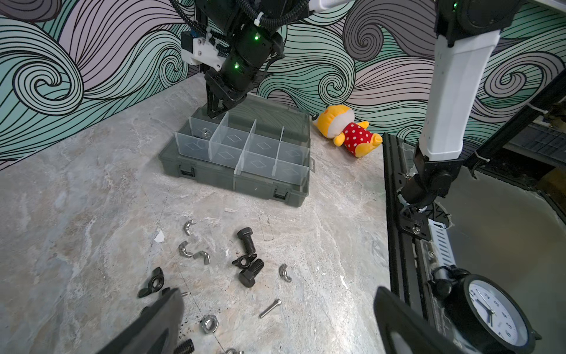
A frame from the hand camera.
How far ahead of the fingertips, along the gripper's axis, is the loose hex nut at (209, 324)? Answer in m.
Roughly 0.094m ahead of the tips.
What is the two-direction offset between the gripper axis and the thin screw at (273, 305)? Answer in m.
You'd move 0.009m left and 0.201m down.
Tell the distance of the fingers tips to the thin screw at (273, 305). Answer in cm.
23.5cm in a straight line.
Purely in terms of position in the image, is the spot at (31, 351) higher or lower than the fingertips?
In the image, the spot at (31, 351) appears lower than the fingertips.
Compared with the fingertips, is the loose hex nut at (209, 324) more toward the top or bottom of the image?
The loose hex nut at (209, 324) is closer to the bottom edge than the fingertips.
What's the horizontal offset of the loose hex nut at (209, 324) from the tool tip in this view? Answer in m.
Something like 0.093m left.
